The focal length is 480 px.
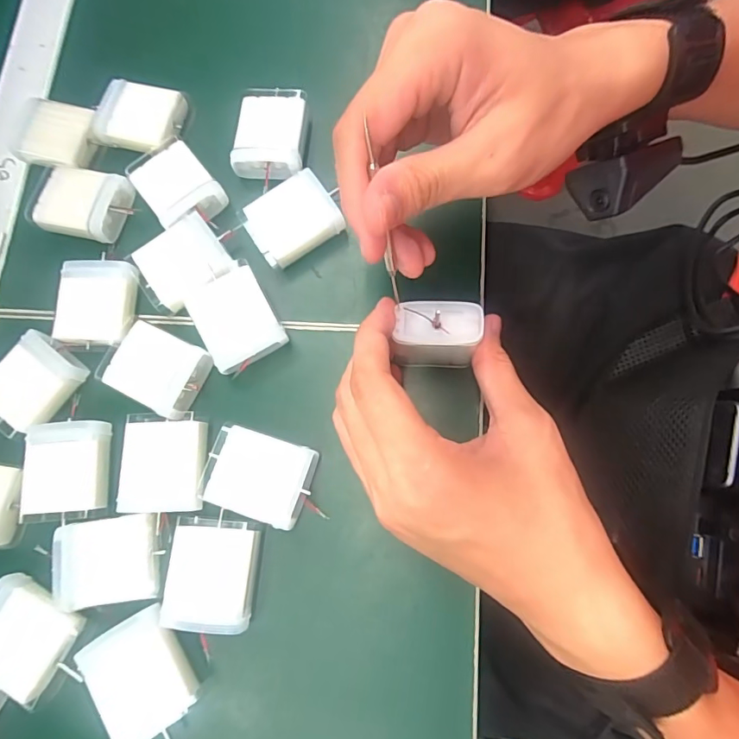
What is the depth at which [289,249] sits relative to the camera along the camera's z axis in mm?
276

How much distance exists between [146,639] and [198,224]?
0.721 feet

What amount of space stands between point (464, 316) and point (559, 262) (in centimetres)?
24.1

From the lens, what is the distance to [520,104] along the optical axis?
181 millimetres

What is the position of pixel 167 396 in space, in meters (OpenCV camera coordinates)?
(-0.109, 0.015, 0.260)

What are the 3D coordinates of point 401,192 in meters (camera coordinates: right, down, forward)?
(0.011, -0.064, 0.176)

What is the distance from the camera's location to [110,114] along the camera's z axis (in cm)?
30.5

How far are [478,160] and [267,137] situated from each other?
162 mm

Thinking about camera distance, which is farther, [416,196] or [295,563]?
[295,563]

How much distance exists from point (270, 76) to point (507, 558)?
34.2cm

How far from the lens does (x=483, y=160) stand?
182 mm

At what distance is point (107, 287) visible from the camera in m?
0.275

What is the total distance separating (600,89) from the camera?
198mm

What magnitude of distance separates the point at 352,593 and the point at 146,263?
0.215 m

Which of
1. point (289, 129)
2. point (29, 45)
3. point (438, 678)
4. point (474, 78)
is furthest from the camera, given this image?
point (29, 45)

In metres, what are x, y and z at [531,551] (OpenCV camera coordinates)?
(0.063, 0.070, 0.187)

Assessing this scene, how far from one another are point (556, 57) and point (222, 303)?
192mm

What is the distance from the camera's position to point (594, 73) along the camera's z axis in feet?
0.641

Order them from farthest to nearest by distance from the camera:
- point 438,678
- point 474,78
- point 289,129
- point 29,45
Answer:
1. point 29,45
2. point 289,129
3. point 438,678
4. point 474,78

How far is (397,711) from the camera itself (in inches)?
9.07

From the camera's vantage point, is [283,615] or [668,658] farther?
[283,615]

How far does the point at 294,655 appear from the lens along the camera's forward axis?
0.243 m
